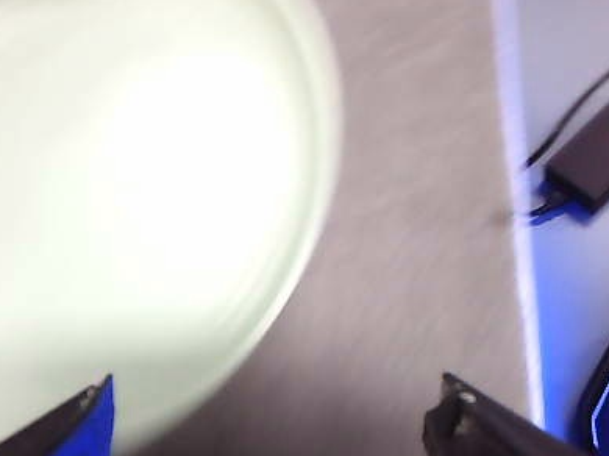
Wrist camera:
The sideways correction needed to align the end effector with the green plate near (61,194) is 7.8 centimetres left.
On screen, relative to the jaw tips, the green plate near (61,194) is higher.
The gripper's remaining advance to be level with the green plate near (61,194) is 13.6 centimetres.
